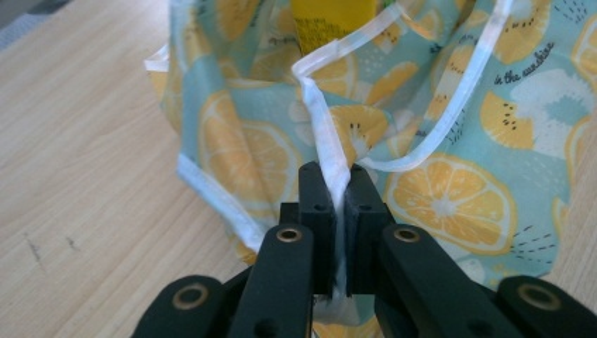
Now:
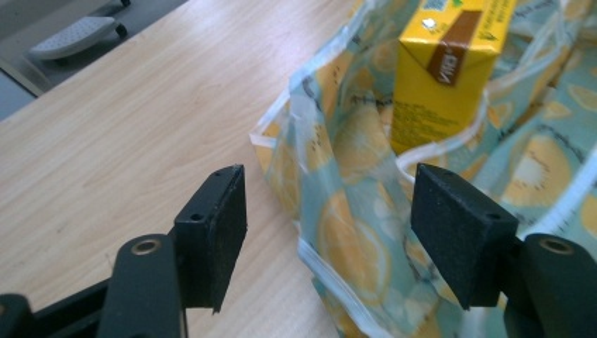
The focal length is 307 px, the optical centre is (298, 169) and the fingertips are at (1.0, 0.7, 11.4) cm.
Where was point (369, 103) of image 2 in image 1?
[290, 42]
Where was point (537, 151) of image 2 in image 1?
[455, 61]
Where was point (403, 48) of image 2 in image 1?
out of view
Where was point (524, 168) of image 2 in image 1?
[444, 81]
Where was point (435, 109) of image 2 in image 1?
[336, 20]
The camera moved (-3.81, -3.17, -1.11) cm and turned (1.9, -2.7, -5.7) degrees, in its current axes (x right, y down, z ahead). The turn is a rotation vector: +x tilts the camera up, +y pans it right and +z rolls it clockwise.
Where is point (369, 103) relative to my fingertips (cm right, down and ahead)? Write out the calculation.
Same point in image 1: (290, 42)
Lens distortion: small
With the camera's turn undone = (290, 42) rotated by (-1.9, 2.7, 5.7) degrees = (316, 54)
Shift in x = 316 - 369 = -53 px
Pixels from centre = 316 - 298 = 18 px
Depth = (focal length * move right - pixels from centre * move ahead) / shift = (307 * (-3.81) - 18 * (-1.11)) / (-53) = (-1169.67 - (-19.98)) / (-53) = -1149.69 / (-53) = 21.7 cm
Right of the camera = (x - centre x) * depth / focal length = (369 - 298) * 21.7 / 307 = 5.0 cm
Down from the camera = (y - centre y) * depth / focal length = (103 - 169) * 21.7 / 307 = -4.7 cm
Offset = (right, down, depth) - fingertips = (5.0, -4.7, 21.7) - (1.0, 0.7, 11.4) = (4.0, -5.4, 10.3) cm
If I closed now, would that point be between the fingertips? no
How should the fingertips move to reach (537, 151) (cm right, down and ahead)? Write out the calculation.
Same point in image 1: (455, 61)
Lens distortion: small
With the camera's turn undone = (455, 61) rotated by (-1.9, 2.7, 5.7) degrees = (482, 87)
Shift in y = 87 - 151 = -64 px
Pixels from centre = 87 - 169 = -82 px
Depth = (focal length * move down - pixels from centre * move ahead) / shift = (307 * (-3.17) - (-82) * (-1.11)) / (-64) = (-973.19 - 91.02) / (-64) = -1064.21 / (-64) = 16.6 cm
Right of the camera: about 13.1 cm
Down from the camera: about -1.0 cm
Offset = (right, down, depth) - fingertips = (13.1, -1.0, 16.6) - (1.0, 0.7, 11.4) = (12.1, -1.7, 5.2) cm
If I closed now, would that point be between the fingertips? no
